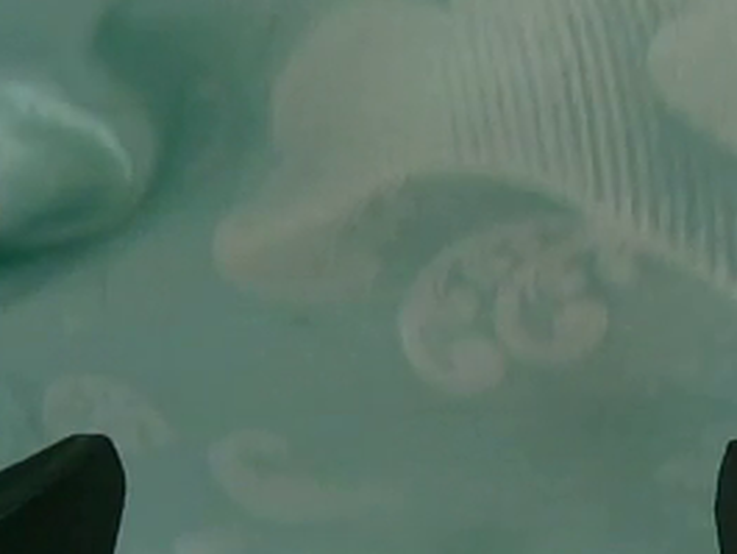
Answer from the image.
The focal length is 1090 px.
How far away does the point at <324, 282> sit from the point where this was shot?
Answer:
22.0 centimeters.
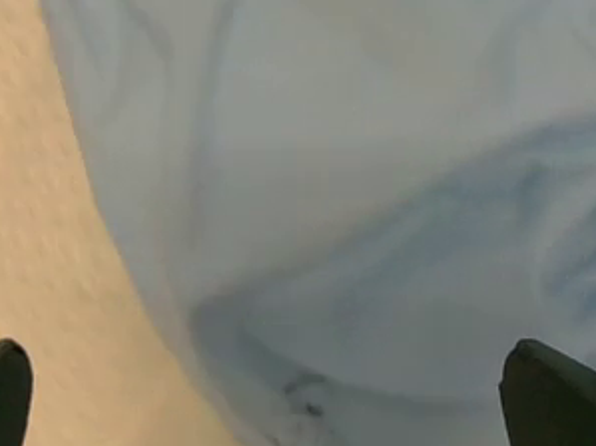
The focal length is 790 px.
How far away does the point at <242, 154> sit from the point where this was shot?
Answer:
26.2 centimeters.
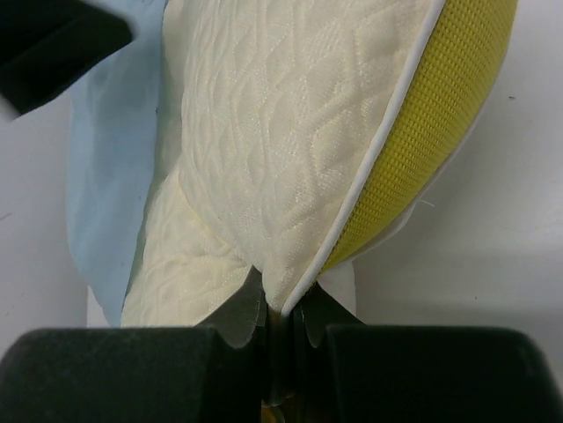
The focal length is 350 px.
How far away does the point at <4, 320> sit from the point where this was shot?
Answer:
68.4 centimeters.
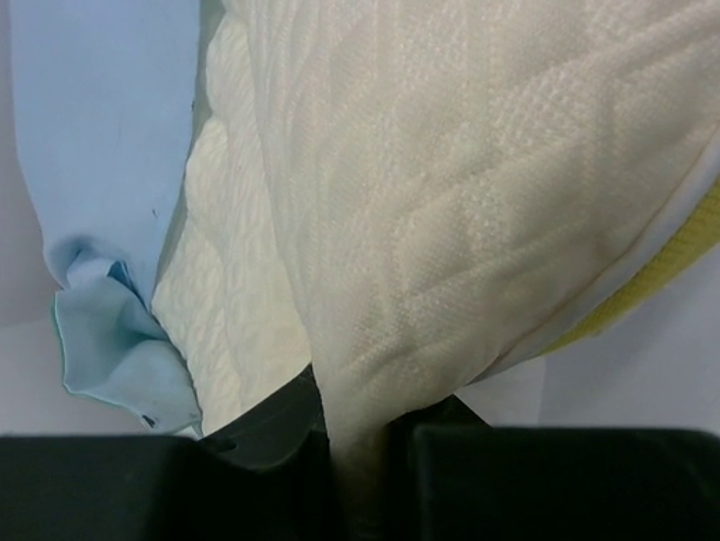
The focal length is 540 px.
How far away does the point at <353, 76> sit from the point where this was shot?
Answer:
8.5 centimeters.
